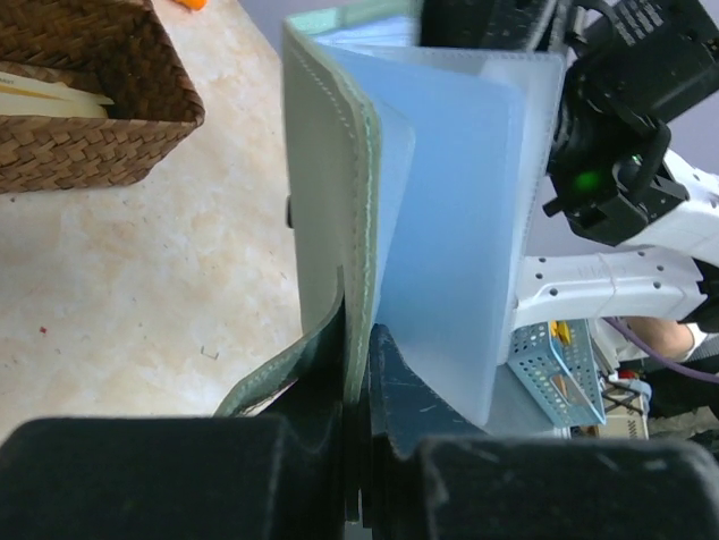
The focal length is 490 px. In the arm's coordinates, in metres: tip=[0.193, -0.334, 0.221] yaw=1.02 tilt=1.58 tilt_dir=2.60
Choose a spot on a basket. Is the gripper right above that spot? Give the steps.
Basket: pixel (91, 44)
Where the gripper would land: (62, 479)
Error right in the image ≈ -0.105 m, after correcting for the viewing angle (in raw pixels, the point is right of the landing spot)
Error up in the image ≈ 0.261 m
Image right, in the arm's axes = (cos(yaw), sin(yaw)) = (cos(1.02), sin(1.02)) = (0.523, 0.852)
Image up, in the arm's axes = (-sin(yaw), cos(yaw)) = (-0.852, 0.523)
Move = error right · image right + error up · image up = -0.105 · (0.523, 0.852) + 0.261 · (-0.852, 0.523) = (-0.277, 0.047) m
Target = tip + move = (0.193, -0.334) + (-0.277, 0.047) = (-0.084, -0.287) m
Length of the move = √((-0.277)² + 0.047²) = 0.281 m
Lined up (within 0.02 m)? 0.281 ≥ 0.02, so no
